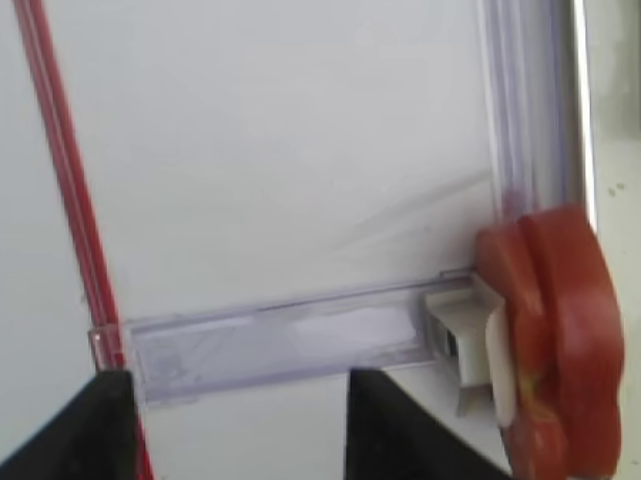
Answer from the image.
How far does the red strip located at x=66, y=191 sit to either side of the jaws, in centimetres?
6.5 centimetres left
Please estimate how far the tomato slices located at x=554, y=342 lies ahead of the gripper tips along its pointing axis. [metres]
approximately 0.081 metres
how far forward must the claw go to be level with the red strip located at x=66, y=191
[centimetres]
approximately 15.9 centimetres
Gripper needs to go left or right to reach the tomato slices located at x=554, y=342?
right
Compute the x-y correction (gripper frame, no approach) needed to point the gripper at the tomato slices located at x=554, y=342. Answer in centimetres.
9.4 centimetres right and 2.9 centimetres down
